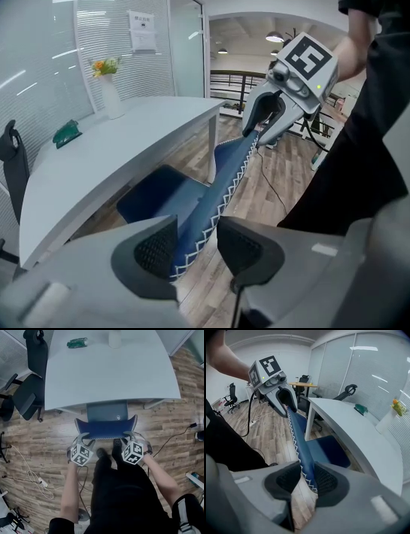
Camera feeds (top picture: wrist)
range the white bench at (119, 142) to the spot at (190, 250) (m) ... 0.37
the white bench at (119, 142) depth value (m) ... 0.30
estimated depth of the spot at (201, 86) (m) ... 2.06
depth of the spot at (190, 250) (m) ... 0.08
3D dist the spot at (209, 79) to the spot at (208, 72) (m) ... 0.16
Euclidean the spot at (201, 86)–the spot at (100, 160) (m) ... 2.44
